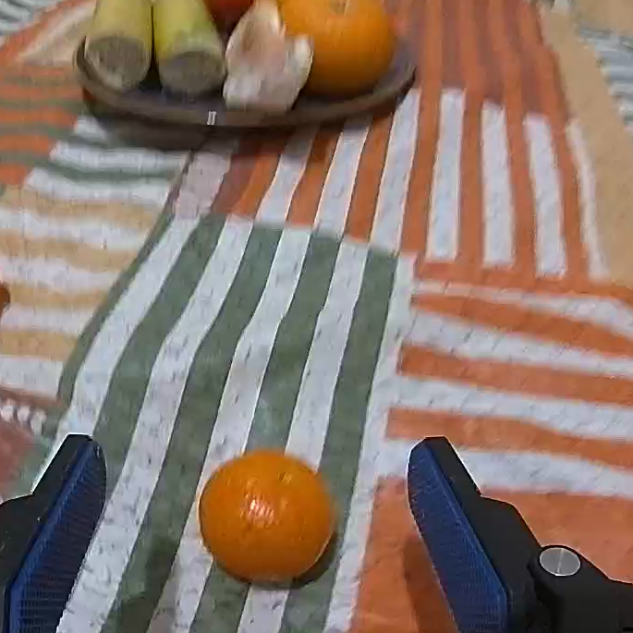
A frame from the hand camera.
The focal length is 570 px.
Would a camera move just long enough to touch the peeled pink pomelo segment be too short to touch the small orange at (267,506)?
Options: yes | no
no
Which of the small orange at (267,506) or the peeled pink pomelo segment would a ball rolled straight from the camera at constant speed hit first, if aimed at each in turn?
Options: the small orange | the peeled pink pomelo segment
the small orange
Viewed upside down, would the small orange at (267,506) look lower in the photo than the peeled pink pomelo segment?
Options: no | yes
no
